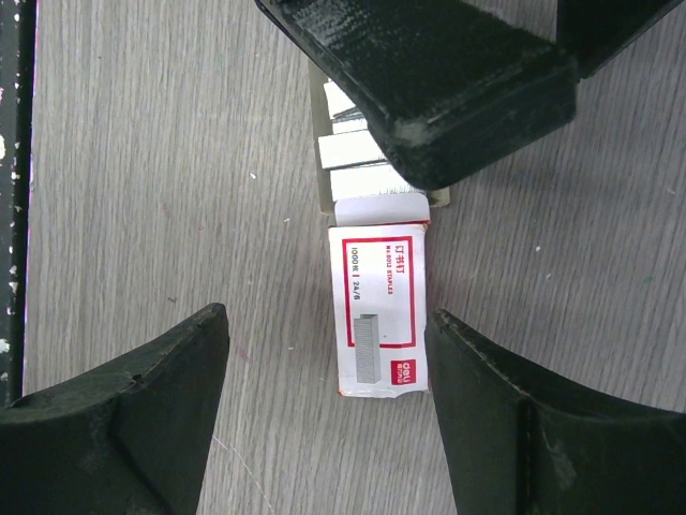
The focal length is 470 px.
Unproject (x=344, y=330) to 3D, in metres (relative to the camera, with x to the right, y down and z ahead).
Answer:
(0.001, 0.029, 0.181)

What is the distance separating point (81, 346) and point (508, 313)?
19.6cm

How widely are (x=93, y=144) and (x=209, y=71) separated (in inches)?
2.47

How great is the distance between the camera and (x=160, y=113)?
197mm

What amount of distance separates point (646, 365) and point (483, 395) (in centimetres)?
13.0

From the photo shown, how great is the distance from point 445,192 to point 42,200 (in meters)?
0.182

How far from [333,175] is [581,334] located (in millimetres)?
117

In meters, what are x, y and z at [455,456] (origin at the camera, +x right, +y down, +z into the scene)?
(0.028, 0.049, 0.115)

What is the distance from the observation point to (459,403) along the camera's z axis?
11.1cm

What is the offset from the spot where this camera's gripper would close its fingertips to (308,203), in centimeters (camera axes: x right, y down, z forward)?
(-0.9, -4.2, 4.5)

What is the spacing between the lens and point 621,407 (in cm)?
7.2

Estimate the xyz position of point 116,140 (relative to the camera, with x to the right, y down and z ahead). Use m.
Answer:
(-0.100, -0.052, 0.202)

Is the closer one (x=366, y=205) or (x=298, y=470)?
(x=366, y=205)

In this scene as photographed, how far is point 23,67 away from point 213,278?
128 mm

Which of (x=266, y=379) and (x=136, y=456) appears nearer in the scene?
(x=136, y=456)

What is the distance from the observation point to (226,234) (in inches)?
7.91

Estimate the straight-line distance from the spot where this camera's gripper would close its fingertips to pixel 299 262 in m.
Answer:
0.054

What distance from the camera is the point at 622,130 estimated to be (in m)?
0.173

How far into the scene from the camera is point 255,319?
205 mm

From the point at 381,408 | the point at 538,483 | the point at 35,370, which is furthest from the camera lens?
the point at 35,370

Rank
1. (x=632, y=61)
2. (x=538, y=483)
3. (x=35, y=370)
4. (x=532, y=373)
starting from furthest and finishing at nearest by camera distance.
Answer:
(x=35, y=370)
(x=632, y=61)
(x=532, y=373)
(x=538, y=483)

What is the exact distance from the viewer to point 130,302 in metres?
0.212

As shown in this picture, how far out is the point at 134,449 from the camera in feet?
0.260

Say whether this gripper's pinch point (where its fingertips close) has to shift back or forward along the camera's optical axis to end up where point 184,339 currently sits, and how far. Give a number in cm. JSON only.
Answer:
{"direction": "back", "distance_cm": 3.9}

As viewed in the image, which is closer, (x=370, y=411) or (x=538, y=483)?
(x=538, y=483)

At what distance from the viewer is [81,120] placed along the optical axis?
20.3cm

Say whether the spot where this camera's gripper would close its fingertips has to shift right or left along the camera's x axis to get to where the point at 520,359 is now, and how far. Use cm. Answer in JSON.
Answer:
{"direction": "right", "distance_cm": 4.4}
